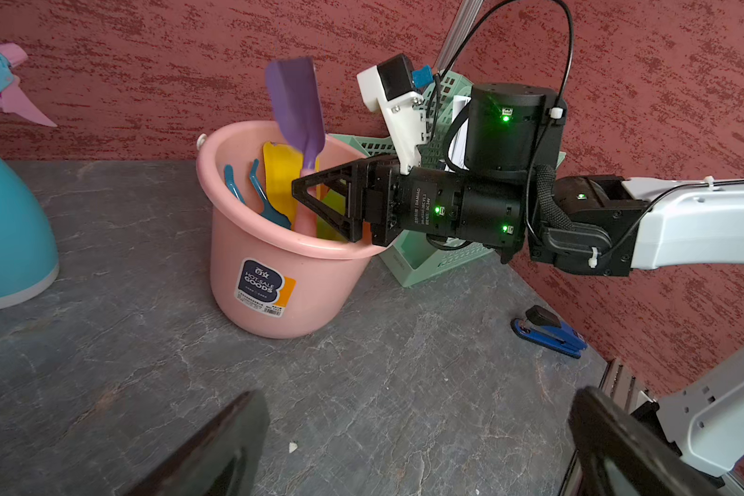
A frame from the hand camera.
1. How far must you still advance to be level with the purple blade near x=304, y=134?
Still 27.2 centimetres.
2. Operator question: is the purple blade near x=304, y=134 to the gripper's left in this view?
Yes.
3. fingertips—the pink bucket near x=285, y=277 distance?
Looks like 25.1 centimetres.
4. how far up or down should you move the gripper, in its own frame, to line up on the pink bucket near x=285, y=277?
You'd move 9.6 centimetres down.
